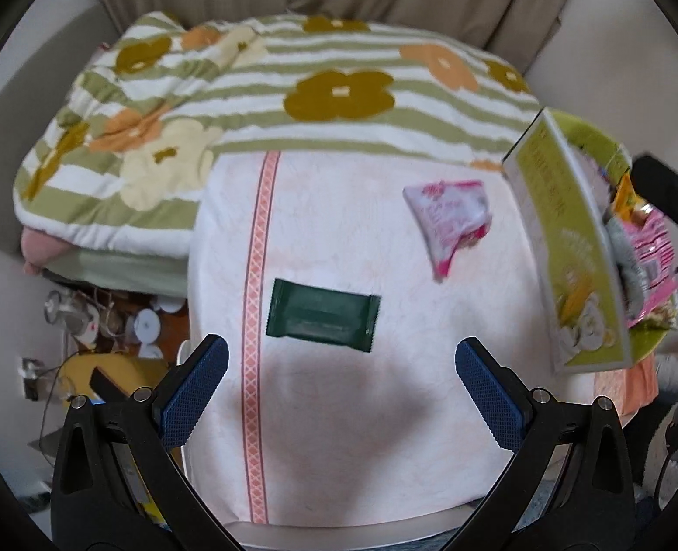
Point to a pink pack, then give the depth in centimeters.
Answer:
(450,219), 24.5 centimeters

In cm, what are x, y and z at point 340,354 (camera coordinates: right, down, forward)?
(0.1, 7.3, 24.1)

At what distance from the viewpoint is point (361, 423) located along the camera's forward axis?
0.22m

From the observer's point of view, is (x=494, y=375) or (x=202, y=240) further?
(x=202, y=240)

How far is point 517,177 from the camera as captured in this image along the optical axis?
0.30 metres

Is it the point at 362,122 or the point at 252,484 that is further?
the point at 362,122

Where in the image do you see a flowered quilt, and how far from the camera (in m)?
(256, 81), 0.601 m

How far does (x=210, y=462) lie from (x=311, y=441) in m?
0.11

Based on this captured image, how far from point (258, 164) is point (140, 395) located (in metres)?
0.29

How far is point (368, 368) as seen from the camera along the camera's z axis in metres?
0.24

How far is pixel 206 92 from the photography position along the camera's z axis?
0.57 metres

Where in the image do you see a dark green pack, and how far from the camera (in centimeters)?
[323,314], 24.3 centimeters

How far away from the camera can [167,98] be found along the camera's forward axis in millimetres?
526

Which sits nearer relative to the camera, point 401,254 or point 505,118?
point 401,254

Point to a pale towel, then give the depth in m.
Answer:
(343, 431), 0.220 m

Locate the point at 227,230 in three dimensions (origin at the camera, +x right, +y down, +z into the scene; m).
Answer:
(-0.117, -0.047, 0.264)

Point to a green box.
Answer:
(566, 256)

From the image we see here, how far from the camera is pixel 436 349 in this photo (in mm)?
249

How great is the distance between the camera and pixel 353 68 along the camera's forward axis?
24.33 inches

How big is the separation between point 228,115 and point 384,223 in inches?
21.48

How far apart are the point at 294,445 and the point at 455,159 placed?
0.60 metres

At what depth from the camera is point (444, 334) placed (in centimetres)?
25.4
